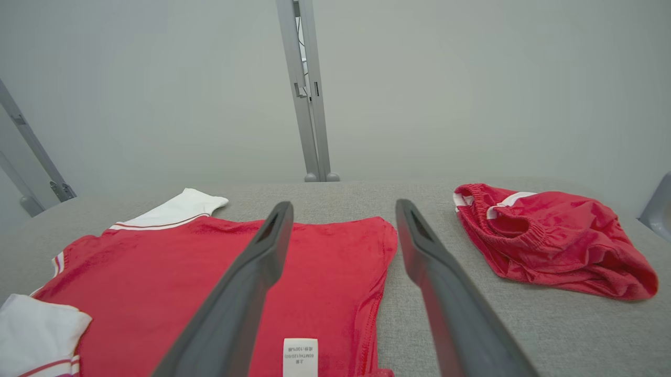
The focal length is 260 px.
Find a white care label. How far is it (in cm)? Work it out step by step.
Location: (299, 357)
Edge pixels: (283, 357), (317, 357)
Size in pixels = 317 - 283 = 34 px
True size ≈ 2.5 cm
Distance = focal length · true size / size in pixels = 260 · 2.5 / 34 = 19.1 cm
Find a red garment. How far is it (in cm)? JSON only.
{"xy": [548, 236], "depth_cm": 23.0}
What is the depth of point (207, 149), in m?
0.805
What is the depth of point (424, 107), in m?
0.652
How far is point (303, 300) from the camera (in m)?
0.254
